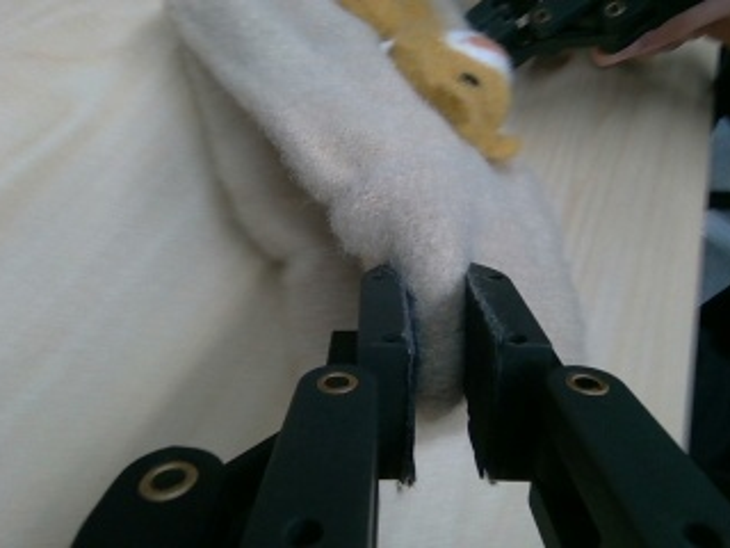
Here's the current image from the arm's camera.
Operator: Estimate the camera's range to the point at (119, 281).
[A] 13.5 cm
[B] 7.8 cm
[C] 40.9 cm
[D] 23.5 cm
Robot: [A] 13.5 cm
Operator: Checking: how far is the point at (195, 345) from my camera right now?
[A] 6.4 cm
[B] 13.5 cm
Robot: [B] 13.5 cm
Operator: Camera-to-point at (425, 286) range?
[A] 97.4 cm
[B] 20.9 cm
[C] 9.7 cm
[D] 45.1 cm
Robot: [C] 9.7 cm
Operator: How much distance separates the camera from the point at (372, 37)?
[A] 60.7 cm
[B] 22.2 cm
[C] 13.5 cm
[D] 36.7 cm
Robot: [C] 13.5 cm
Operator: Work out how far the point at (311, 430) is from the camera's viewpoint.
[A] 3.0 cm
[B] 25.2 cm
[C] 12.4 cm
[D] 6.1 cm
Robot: [D] 6.1 cm
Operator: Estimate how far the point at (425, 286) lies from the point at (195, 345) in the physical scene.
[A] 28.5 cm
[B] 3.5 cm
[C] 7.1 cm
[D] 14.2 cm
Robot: [C] 7.1 cm
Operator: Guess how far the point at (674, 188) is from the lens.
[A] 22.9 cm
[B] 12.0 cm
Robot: [A] 22.9 cm
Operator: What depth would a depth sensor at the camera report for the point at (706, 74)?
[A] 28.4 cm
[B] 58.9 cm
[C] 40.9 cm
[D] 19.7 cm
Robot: [A] 28.4 cm
